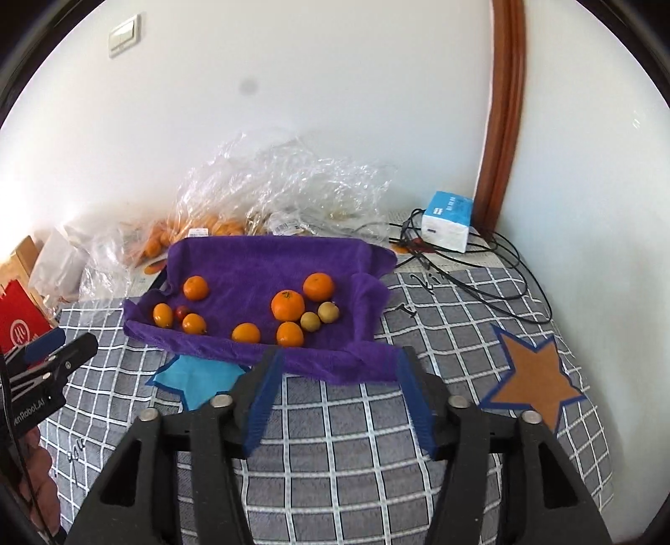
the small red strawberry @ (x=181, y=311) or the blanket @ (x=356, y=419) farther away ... small red strawberry
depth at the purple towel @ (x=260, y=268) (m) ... 0.399
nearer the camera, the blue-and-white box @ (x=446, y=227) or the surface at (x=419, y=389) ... surface at (x=419, y=389)
